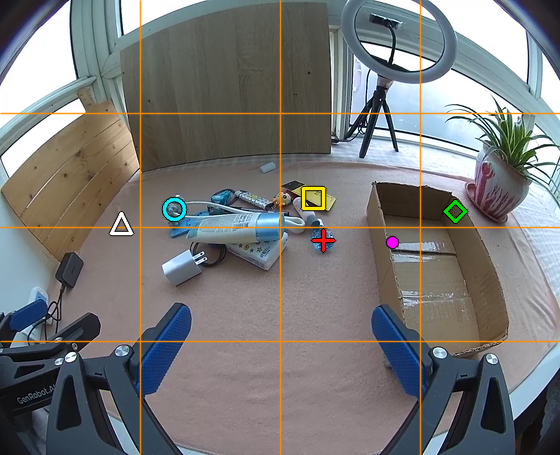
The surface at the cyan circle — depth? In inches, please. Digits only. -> 13.0
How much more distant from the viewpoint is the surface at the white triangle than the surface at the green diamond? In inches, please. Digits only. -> 4.9
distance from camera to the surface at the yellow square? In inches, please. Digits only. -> 14.3
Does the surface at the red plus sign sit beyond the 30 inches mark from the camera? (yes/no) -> no
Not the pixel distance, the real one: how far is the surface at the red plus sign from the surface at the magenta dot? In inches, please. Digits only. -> 4.2
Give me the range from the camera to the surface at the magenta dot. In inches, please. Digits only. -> 11.5
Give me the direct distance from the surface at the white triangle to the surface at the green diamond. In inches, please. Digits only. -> 25.8
